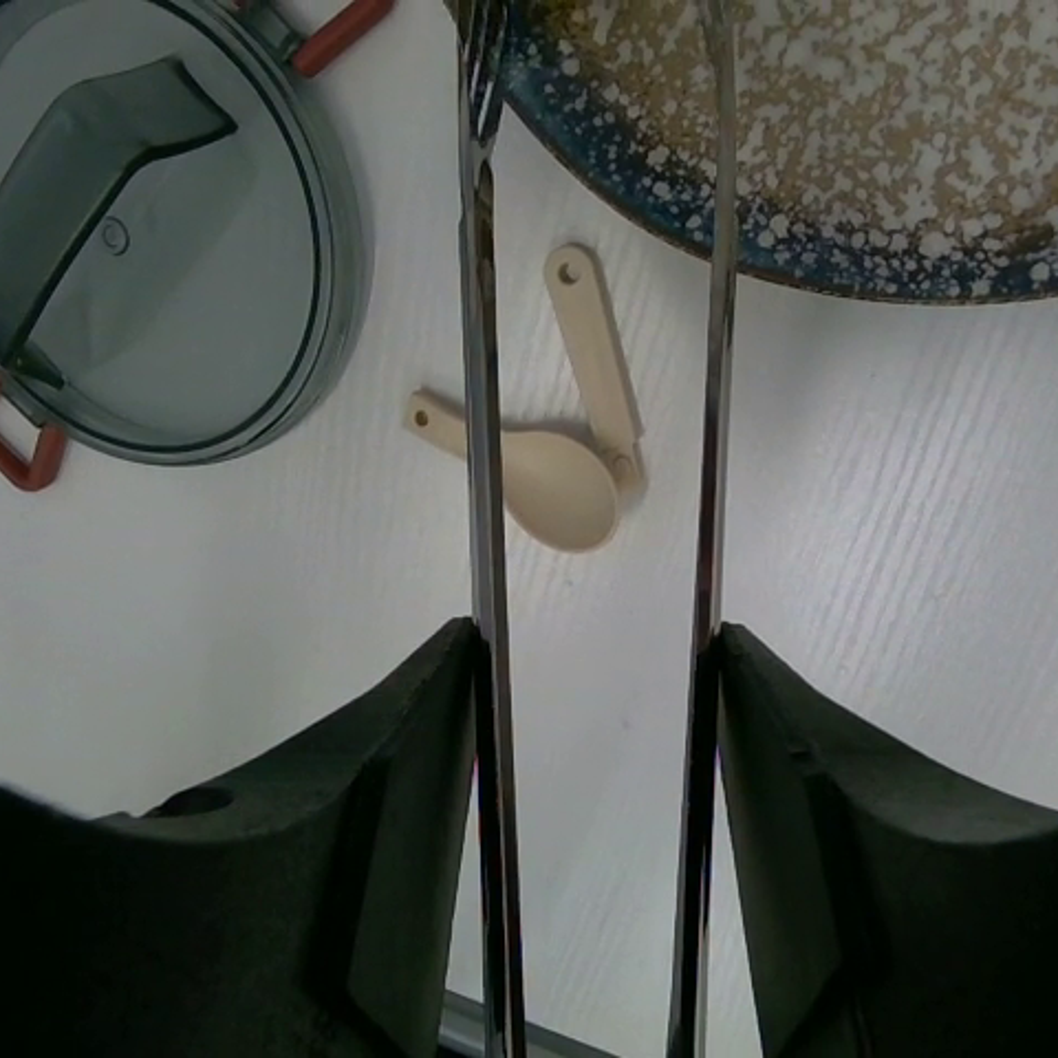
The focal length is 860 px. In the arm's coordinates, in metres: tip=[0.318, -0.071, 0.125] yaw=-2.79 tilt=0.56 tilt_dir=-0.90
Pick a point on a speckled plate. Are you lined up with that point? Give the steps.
Speckled plate: pixel (942, 148)
Spot straight below the gripper: (682, 479)
Error right in the image ≈ 0.062 m
Error up in the image ≈ 0.089 m
Image right, in the arm's axes = (cos(yaw), sin(yaw)) = (cos(-2.79), sin(-2.79)) = (-0.939, -0.344)
Image up, in the arm's axes = (-sin(yaw), cos(yaw)) = (0.344, -0.939)
Move = error right × image right + error up × image up = 0.062 × (-0.939, -0.344) + 0.089 × (0.344, -0.939) = (-0.028, -0.105) m
Target = tip + move = (0.318, -0.071) + (-0.028, -0.105) = (0.290, -0.176) m
Distance to move = √((-0.028)² + (-0.105)²) = 0.109 m
Lined up (within 0.02 m)? 0.109 ≥ 0.02, so no
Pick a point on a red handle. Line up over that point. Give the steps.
Red handle: pixel (34, 474)
Spot straight below the gripper: (682, 479)
Error right in the image ≈ -0.227 m
Error up in the image ≈ -0.012 m
Image right, in the arm's axes = (cos(yaw), sin(yaw)) = (cos(-2.79), sin(-2.79)) = (-0.939, -0.344)
Image up, in the arm's axes = (-sin(yaw), cos(yaw)) = (0.344, -0.939)
Move = error right × image right + error up × image up = -0.227 × (-0.939, -0.344) + (-0.012) × (0.344, -0.939) = (0.209, 0.089) m
Target = tip + move = (0.318, -0.071) + (0.209, 0.089) = (0.527, 0.018) m
Distance to move = √(0.209² + 0.089²) = 0.227 m
Already lined up (within 0.02 m)? 0.227 ≥ 0.02, so no
